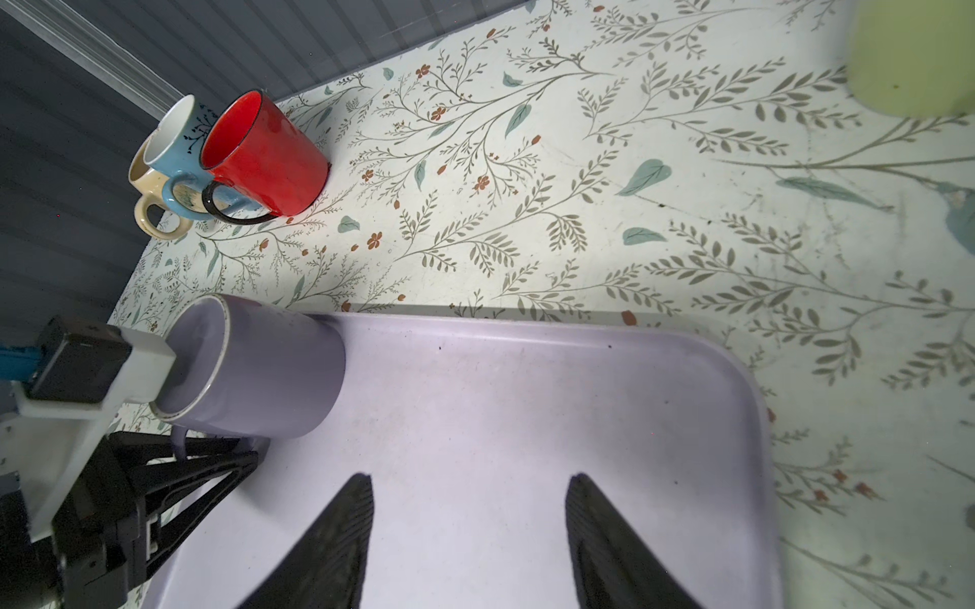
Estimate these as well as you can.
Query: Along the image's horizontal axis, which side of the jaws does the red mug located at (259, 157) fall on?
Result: left
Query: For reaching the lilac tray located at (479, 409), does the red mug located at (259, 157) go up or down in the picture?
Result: down
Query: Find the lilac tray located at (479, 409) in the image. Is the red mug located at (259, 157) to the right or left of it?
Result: left
